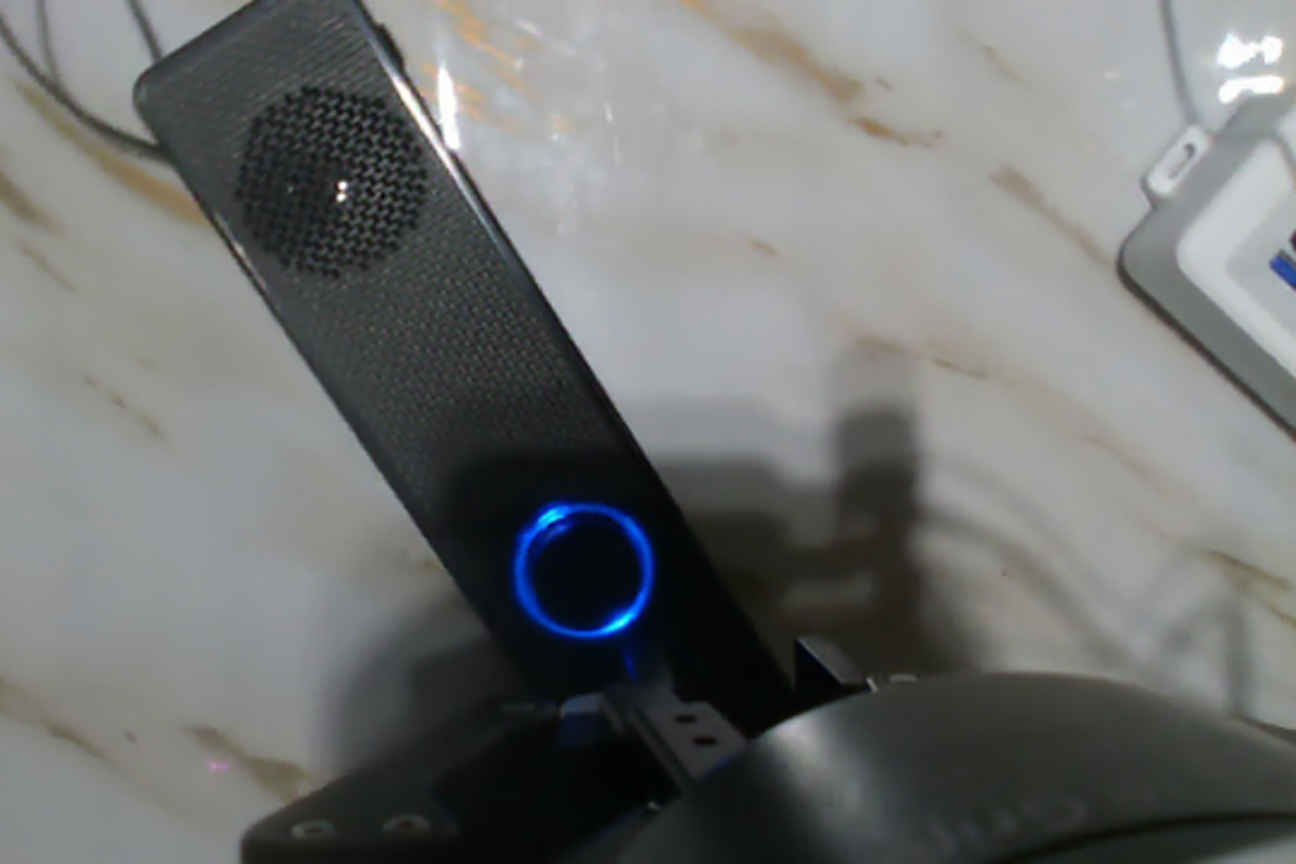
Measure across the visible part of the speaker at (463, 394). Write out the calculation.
True size ≈ 5.7 cm
Endpoints: (370, 455), (562, 331)
Size in the image = √((562 - 370)² + (455 - 331)²) = 229 px
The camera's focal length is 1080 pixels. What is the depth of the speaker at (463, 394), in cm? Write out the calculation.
Distance = focal length · true size / size in the image = 1080 · 5.7 / 229 = 26.9 cm
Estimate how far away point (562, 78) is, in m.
0.32
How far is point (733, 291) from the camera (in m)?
0.33
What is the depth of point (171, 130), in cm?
26.0
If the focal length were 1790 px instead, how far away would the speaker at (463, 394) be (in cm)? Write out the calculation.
Distance = focal length · true size / size in the image = 1790 · 5.7 / 229 = 44.6 cm
